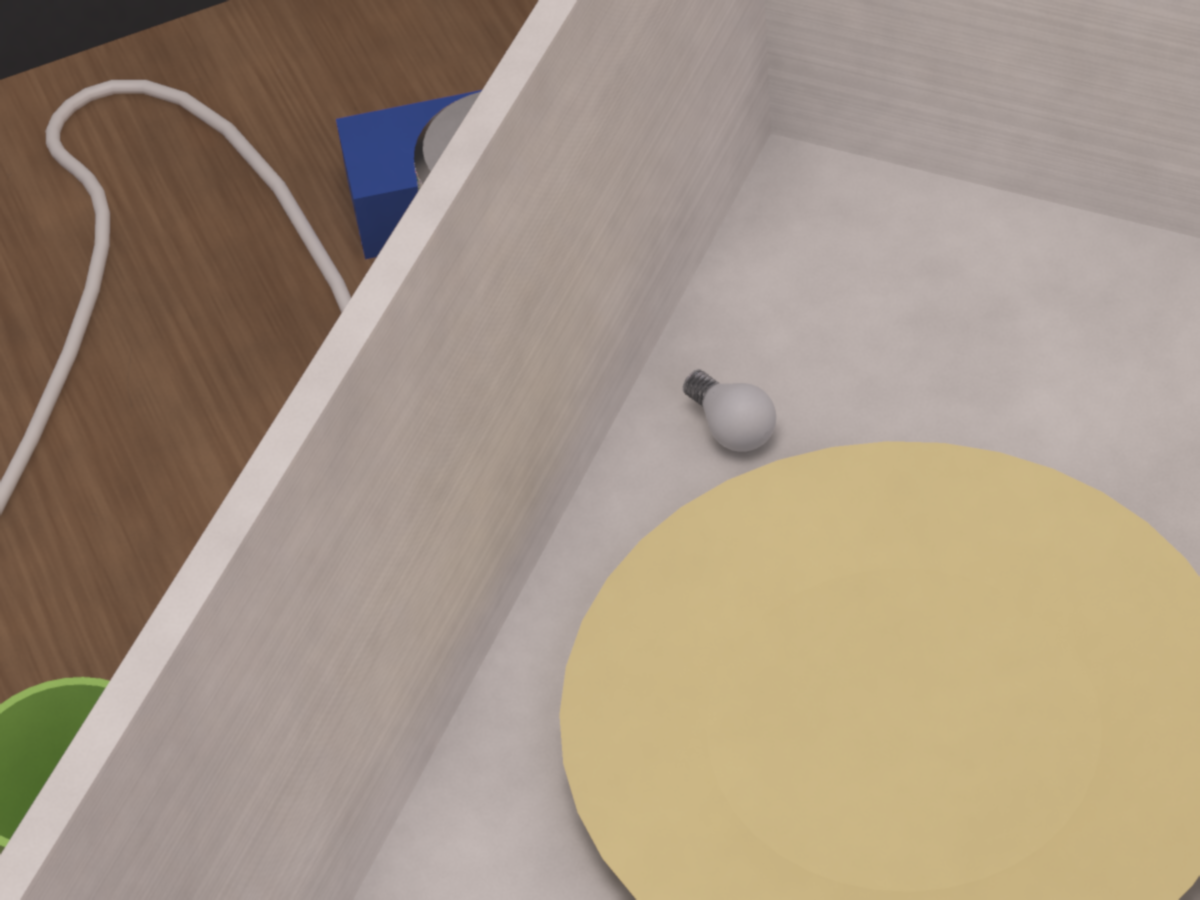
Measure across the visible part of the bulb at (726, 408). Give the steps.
Actual size: about 2.4 cm
Edge pixels: (708, 421), (758, 387)
Apparent size = sqrt((758 - 708)^2 + (421 - 387)^2) = 60 px
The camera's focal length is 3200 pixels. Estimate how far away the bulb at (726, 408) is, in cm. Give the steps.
Distance from the camera = focal length * actual size / apparent size = 3200 * 2.4 / 60 = 128.0 cm
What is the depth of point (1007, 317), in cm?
128.7
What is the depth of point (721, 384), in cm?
124.8
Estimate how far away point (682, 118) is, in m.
1.247
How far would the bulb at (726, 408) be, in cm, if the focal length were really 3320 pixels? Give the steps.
Distance from the camera = focal length * actual size / apparent size = 3320 * 2.4 / 60 = 132.8 cm
